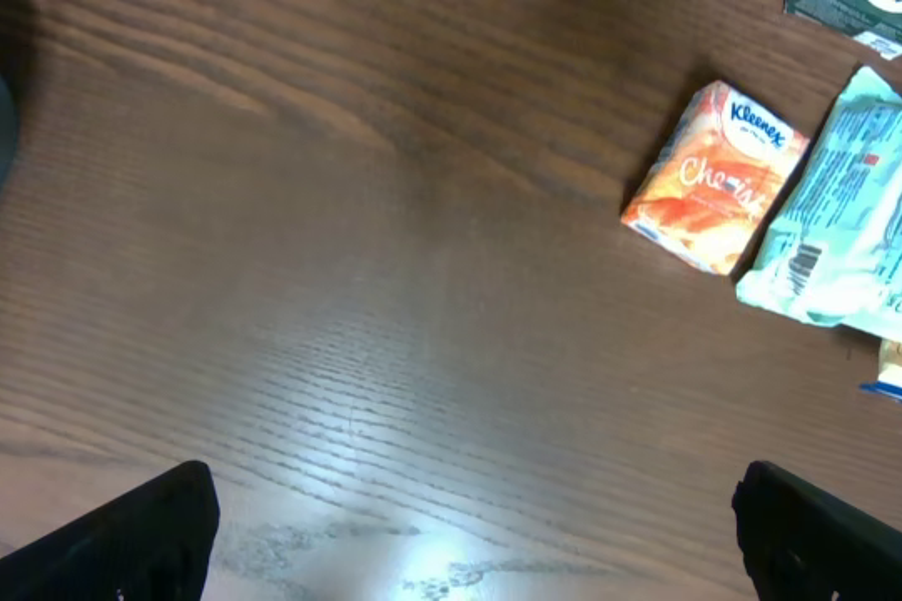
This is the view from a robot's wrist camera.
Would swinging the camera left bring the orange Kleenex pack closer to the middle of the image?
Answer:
No.
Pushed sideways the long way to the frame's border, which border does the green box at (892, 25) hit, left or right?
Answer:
Left.
